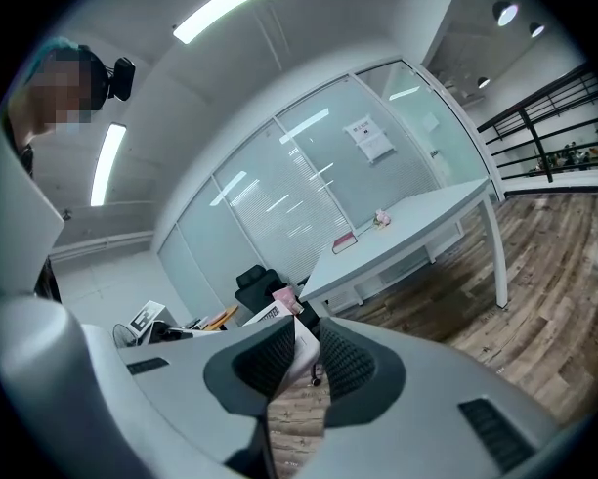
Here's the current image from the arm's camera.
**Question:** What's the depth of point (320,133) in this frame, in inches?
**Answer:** 58.0 inches

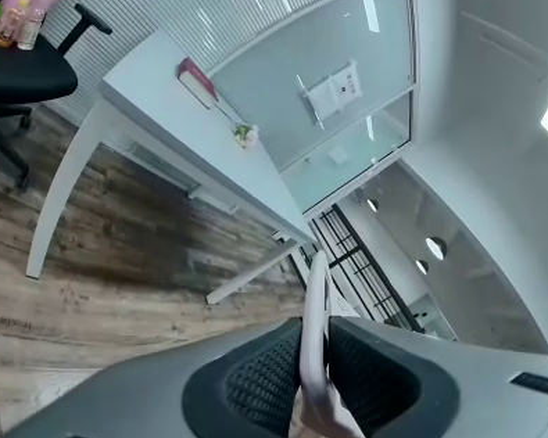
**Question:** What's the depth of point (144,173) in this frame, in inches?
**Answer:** 58.8 inches

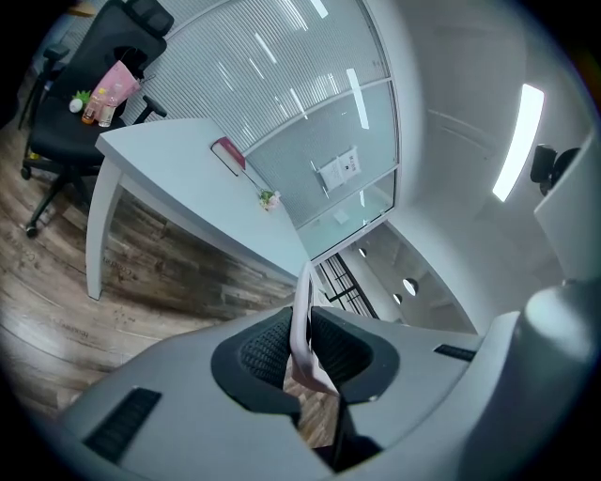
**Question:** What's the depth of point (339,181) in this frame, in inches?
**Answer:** 62.3 inches

